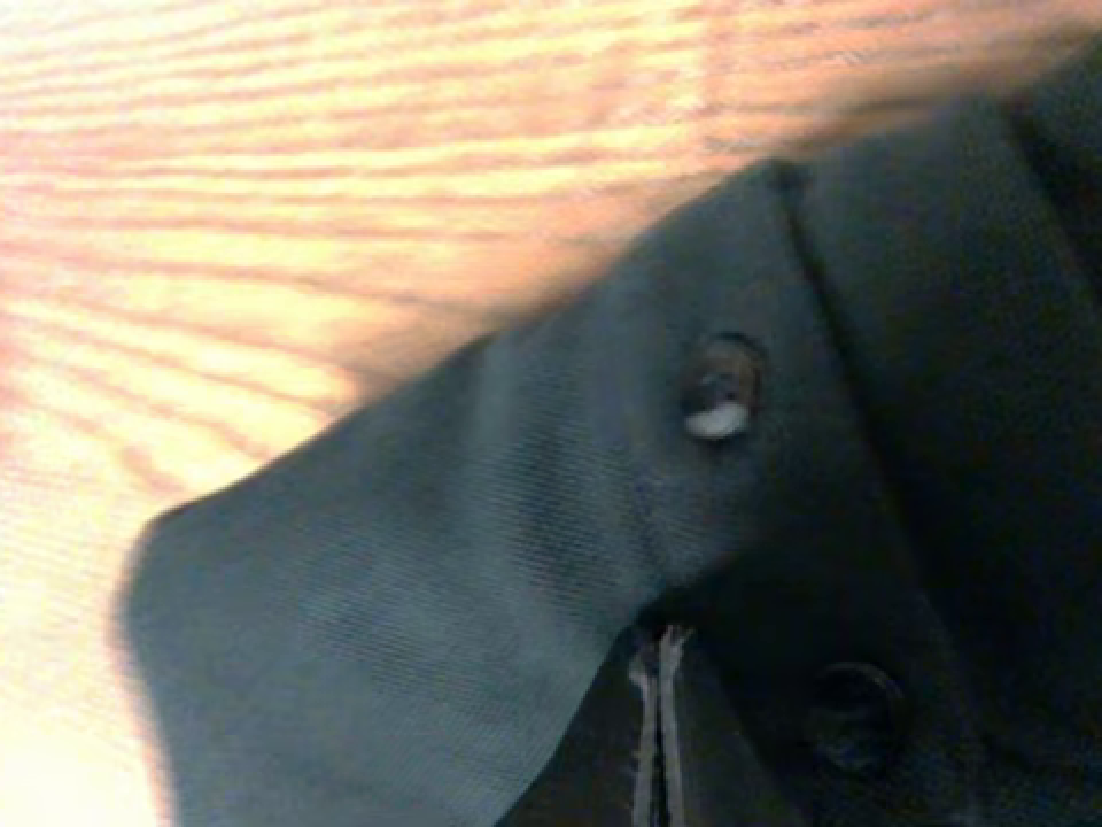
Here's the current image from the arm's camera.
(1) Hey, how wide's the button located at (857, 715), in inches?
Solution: 0.4 inches
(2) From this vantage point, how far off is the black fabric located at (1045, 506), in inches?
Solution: 3.6 inches
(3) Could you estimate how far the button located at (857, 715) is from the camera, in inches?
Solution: 3.5 inches
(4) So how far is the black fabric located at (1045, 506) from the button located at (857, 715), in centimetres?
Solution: 3.4 centimetres
